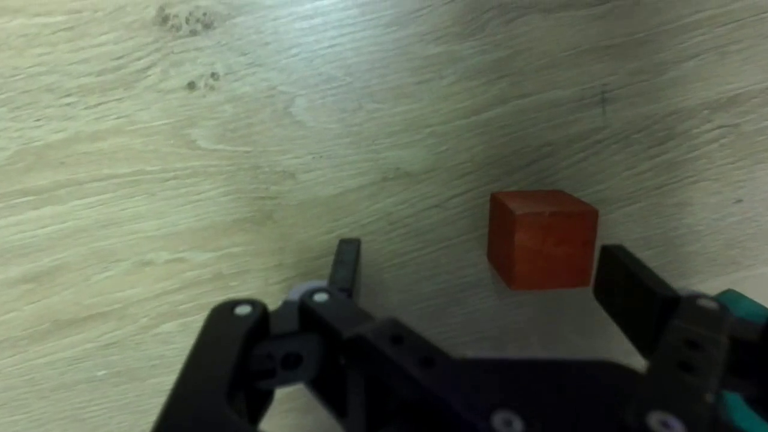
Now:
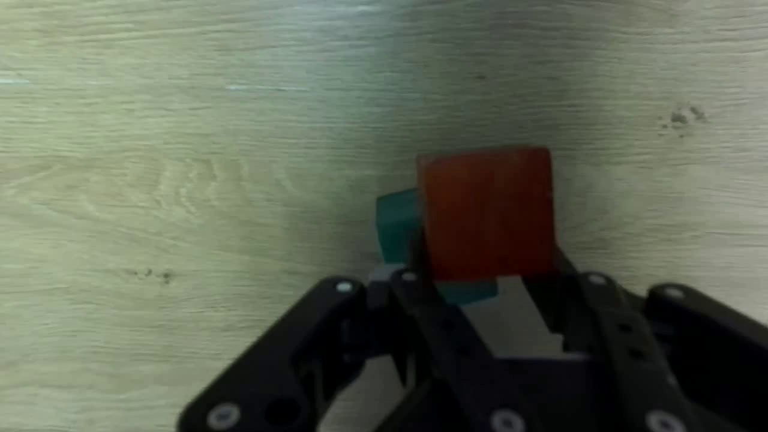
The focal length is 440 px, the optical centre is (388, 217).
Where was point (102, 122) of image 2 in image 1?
hidden
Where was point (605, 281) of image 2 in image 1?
on the gripper
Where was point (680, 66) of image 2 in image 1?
out of view
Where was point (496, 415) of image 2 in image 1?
on the gripper
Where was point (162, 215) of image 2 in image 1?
hidden
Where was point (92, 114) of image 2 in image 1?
hidden
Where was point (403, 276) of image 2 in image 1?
on the gripper
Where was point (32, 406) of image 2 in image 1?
out of view
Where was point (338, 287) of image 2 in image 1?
on the gripper
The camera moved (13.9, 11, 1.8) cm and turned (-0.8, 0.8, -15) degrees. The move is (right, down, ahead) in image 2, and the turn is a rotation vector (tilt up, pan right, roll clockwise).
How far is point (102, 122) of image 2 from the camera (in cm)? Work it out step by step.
Match in image 1: hidden, so can't triangulate
Depth ~ 23.2 cm
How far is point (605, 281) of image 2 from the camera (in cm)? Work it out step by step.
Match in image 1: it moves with the camera, so can't triangulate
Depth ~ 12.6 cm
